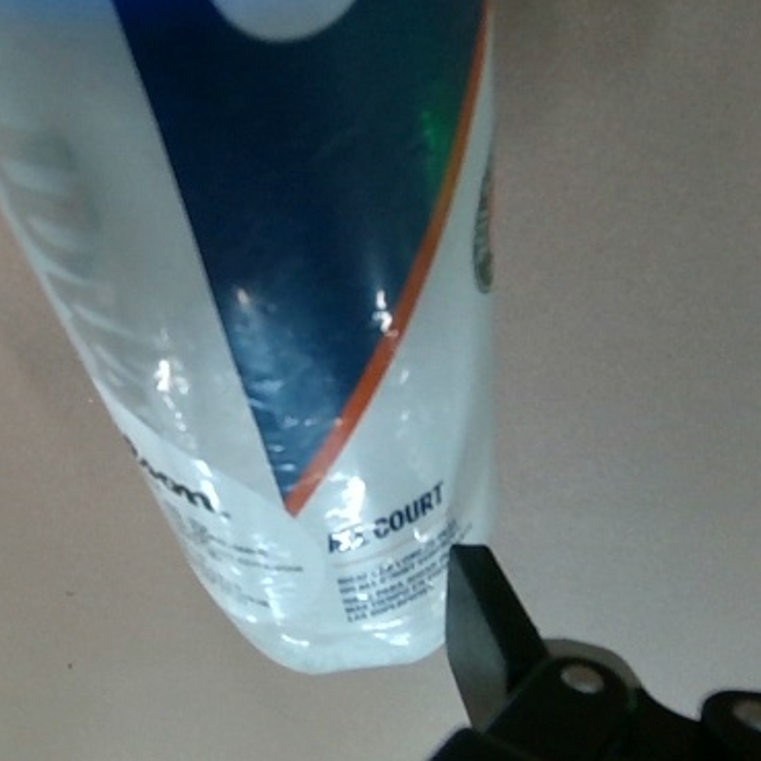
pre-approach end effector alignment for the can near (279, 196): 0.5 in to the right, then 3.1 in up.
